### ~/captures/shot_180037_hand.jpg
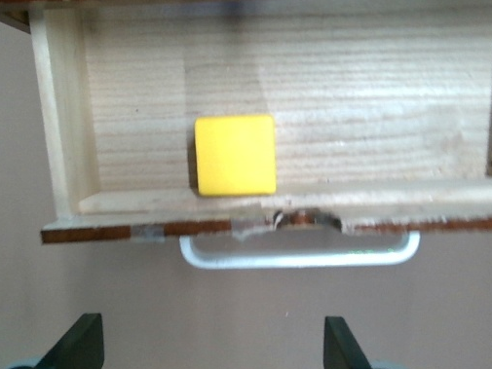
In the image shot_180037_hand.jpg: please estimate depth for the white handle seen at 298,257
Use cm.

26.7

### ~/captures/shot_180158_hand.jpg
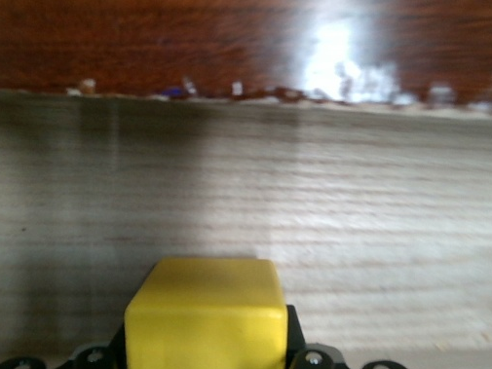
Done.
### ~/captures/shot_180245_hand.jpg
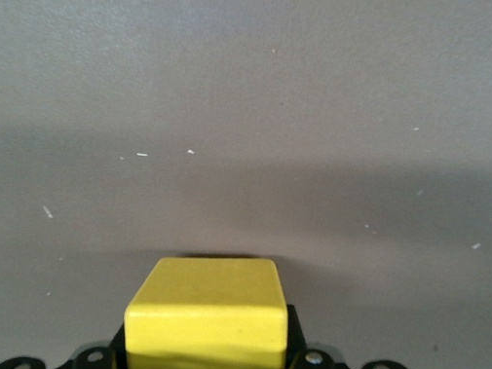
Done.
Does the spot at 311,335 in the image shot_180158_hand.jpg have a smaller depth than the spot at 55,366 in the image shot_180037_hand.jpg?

Nope.

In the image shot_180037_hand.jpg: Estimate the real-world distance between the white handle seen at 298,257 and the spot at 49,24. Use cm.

21.9

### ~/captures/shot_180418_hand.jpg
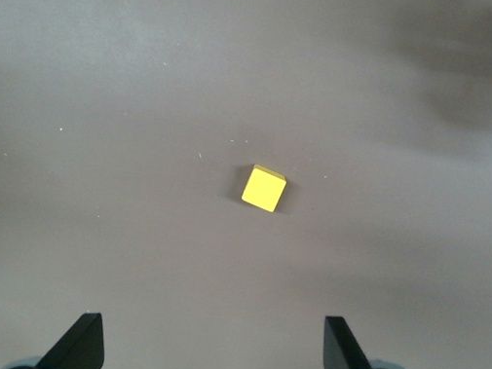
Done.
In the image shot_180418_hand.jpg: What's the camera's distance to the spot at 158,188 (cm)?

59.4

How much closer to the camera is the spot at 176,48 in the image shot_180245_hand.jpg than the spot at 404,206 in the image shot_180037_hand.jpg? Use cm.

8.3

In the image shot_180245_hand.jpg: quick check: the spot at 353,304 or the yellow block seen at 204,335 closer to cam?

yellow block seen at 204,335

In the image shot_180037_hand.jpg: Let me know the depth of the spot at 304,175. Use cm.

28.6

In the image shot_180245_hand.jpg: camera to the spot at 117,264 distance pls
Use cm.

17.8

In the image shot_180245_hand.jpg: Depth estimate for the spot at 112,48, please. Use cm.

15.8

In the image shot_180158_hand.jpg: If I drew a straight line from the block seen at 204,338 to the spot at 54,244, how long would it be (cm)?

9.3

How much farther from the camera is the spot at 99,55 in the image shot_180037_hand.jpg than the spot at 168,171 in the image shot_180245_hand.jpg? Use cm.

11.1

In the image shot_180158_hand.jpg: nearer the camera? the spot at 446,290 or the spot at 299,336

spot at 299,336

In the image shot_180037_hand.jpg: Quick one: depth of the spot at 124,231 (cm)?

22.4

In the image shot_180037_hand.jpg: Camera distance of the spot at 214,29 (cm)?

27.2

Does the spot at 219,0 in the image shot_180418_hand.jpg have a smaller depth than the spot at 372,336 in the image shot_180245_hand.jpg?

Nope.

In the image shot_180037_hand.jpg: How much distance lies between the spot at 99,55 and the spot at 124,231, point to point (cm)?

13.9

